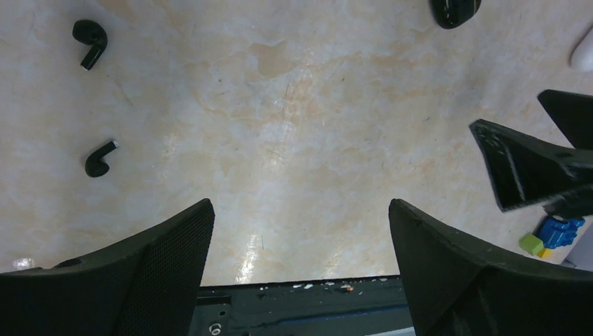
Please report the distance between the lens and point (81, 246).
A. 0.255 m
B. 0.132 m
A. 0.255 m
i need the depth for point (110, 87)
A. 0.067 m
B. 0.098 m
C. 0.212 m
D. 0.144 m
C. 0.212 m
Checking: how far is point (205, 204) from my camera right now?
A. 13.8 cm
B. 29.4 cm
A. 13.8 cm
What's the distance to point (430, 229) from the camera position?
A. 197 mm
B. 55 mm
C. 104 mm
C. 104 mm
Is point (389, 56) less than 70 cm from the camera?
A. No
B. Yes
B. Yes
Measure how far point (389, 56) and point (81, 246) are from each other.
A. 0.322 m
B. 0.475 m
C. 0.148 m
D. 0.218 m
A. 0.322 m
